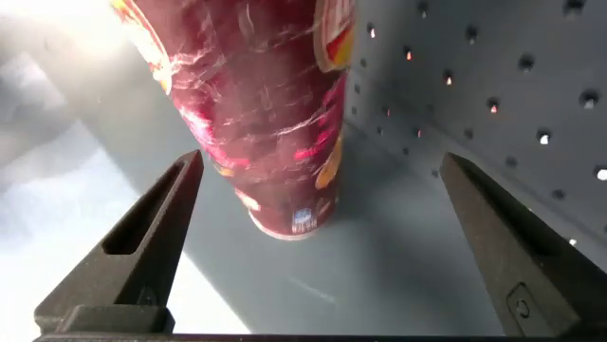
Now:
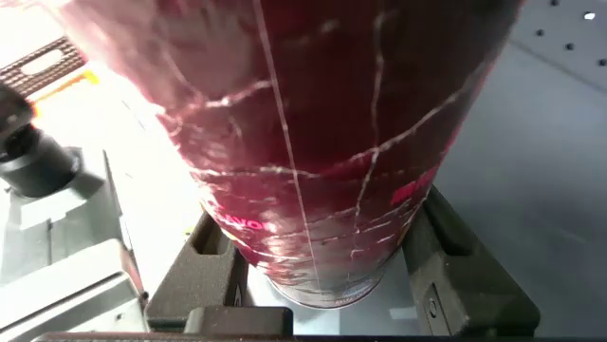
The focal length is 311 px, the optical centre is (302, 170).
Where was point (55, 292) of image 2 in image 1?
out of view
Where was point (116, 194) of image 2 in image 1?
out of view
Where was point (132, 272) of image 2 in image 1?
out of view
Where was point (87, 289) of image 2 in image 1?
out of view
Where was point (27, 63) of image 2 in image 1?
out of view
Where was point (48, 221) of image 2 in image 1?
out of view
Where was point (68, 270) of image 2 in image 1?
out of view
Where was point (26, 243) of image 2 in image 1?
out of view
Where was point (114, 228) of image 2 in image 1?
out of view
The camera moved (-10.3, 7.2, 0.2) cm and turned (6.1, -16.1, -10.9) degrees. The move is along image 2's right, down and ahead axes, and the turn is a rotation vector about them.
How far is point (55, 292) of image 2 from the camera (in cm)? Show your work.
Match in image 1: out of view, so can't triangulate
Estimated depth ≈ 35.7 cm
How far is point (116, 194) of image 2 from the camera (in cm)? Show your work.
Match in image 1: out of view, so can't triangulate
Estimated depth ≈ 47.0 cm
